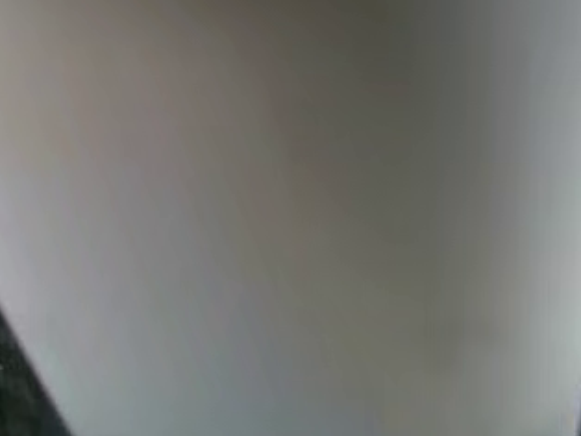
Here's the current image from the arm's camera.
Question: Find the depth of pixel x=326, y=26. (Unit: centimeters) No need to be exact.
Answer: 4

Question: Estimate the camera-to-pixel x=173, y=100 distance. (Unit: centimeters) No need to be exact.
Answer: 4

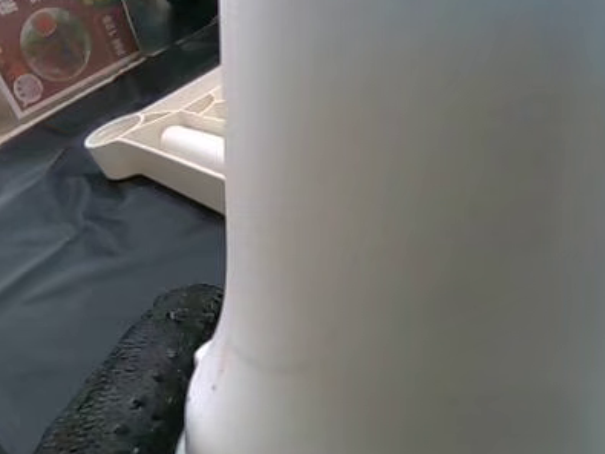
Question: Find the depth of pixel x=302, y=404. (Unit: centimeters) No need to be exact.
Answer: 6

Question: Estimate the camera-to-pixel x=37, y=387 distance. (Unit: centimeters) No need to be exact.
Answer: 36

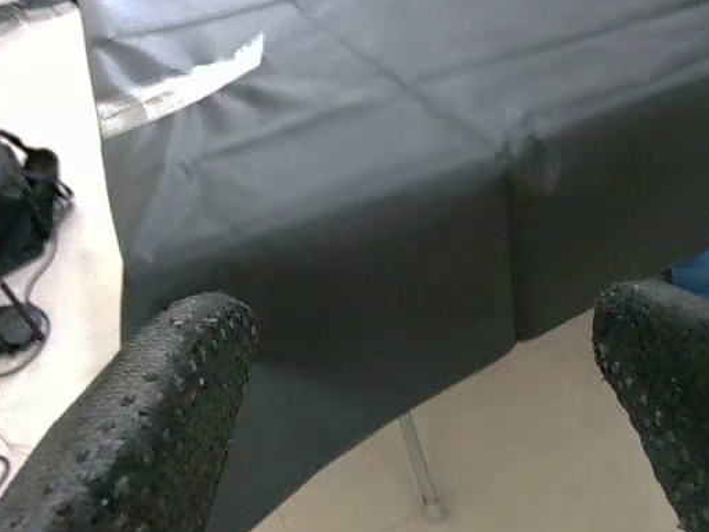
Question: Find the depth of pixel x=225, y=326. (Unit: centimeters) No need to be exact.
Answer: 9

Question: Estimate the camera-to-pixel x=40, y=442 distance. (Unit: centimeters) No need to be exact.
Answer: 6

